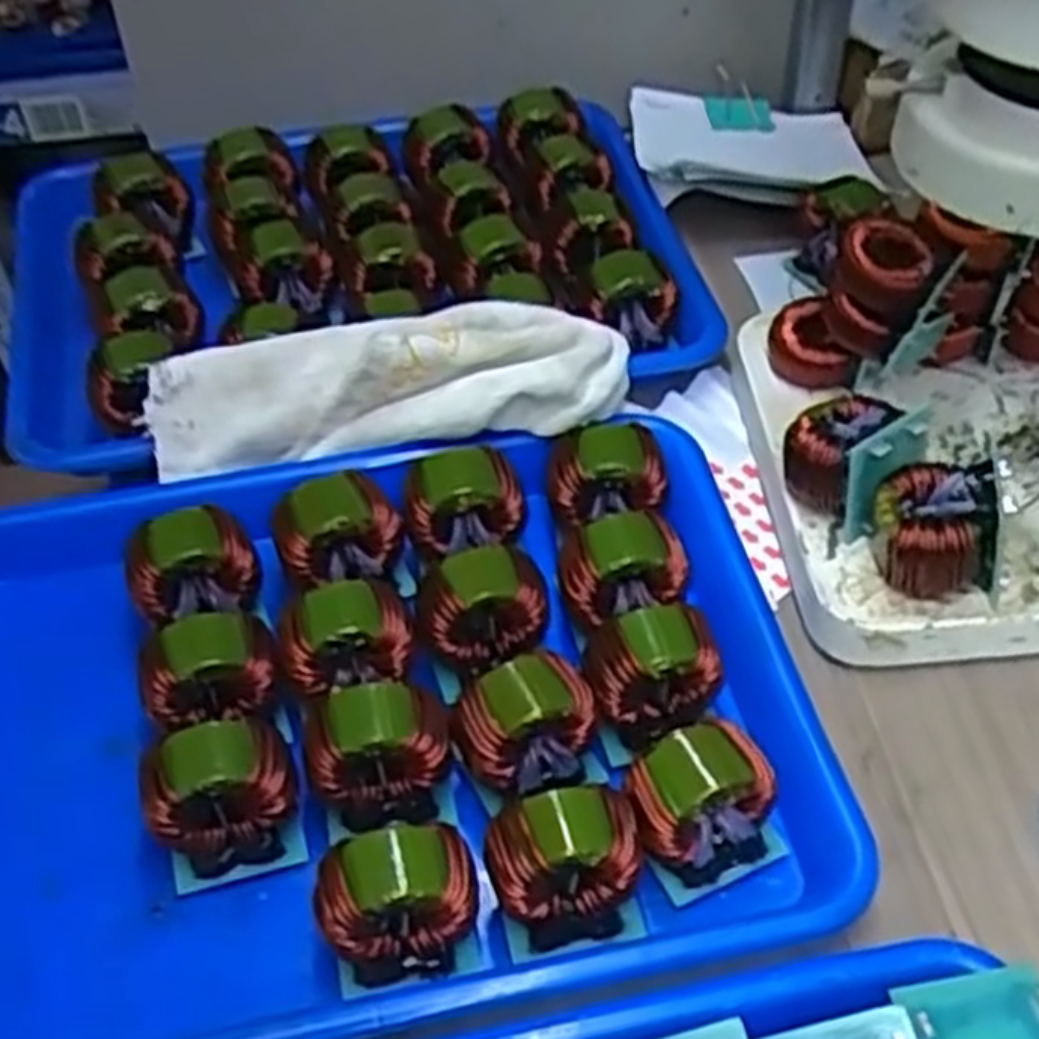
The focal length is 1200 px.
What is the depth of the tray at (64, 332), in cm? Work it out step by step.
Endpoints: (3, 413), (721, 309)
Physical size ≈ 36.7 cm
Apparent size = √((721 - 3)² + (413 - 309)²) = 725 px
Depth = focal length · physical size / apparent size = 1200 · 36.7 / 725 = 60.7 cm
